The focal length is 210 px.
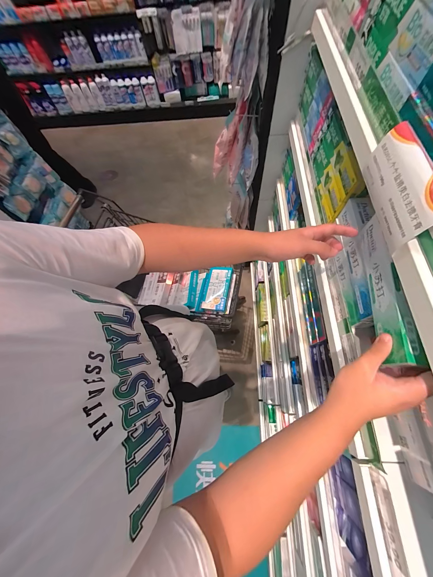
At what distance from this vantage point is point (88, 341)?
0.240 metres

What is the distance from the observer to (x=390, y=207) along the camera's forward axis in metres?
0.261

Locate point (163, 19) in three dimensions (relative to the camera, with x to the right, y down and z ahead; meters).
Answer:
(-0.421, -2.158, 1.707)

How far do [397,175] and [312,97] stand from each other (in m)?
0.471

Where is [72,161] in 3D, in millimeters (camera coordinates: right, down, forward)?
(-1389, -1224, 2059)

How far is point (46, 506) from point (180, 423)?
222 mm

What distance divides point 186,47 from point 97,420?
2817 mm

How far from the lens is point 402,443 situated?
34.9 centimetres

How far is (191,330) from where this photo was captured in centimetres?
44.3

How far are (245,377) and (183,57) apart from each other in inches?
111.48

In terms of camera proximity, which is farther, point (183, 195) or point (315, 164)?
point (183, 195)

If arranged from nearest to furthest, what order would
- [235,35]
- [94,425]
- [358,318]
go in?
[94,425], [358,318], [235,35]

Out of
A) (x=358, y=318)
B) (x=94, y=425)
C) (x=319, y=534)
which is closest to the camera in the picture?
(x=94, y=425)

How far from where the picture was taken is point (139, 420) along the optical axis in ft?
0.797

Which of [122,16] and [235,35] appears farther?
[122,16]

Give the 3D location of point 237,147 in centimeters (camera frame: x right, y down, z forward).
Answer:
(7.7, -52.0, 78.5)

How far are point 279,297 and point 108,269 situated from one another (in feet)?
2.550

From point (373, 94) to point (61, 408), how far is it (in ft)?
1.846

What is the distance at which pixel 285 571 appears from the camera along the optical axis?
2.832 feet

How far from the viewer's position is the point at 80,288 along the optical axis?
0.294 meters

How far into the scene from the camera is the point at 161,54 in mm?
1920

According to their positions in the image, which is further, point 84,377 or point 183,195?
point 183,195

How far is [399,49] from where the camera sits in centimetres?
28.9
